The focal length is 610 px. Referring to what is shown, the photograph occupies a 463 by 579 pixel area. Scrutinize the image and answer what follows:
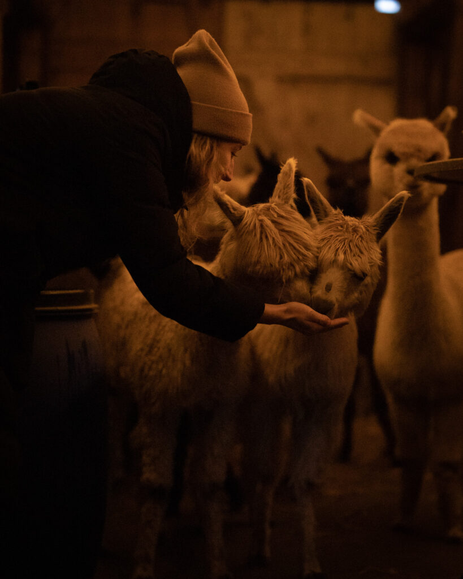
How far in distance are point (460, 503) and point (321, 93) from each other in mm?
4041

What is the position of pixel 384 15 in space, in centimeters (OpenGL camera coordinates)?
(140, 251, -554)

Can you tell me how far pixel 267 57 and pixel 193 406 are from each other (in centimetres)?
428

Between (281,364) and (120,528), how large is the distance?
1240mm

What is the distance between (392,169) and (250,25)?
339 cm

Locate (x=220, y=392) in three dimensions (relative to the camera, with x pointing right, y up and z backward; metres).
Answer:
(-0.04, -0.35, -2.06)

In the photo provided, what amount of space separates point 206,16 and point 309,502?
3.85m

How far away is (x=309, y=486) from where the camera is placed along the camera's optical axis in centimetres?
217

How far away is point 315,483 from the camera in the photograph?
2168mm

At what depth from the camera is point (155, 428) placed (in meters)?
2.11

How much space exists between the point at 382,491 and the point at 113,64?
281cm

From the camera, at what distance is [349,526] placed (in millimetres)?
2809

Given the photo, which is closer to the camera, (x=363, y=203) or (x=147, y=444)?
(x=147, y=444)

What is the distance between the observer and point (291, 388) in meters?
2.14

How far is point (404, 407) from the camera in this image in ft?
8.77

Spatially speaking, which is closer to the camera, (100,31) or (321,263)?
(321,263)

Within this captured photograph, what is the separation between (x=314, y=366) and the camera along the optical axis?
2.09 meters

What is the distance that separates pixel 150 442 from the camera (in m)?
2.10

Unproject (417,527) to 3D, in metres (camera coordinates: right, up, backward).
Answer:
(0.86, -1.10, -2.80)

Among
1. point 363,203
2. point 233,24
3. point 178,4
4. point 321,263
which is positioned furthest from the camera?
point 233,24

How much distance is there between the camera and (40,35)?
420 cm

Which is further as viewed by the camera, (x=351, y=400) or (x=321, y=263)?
(x=351, y=400)

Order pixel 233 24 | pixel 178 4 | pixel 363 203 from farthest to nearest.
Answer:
1. pixel 233 24
2. pixel 178 4
3. pixel 363 203
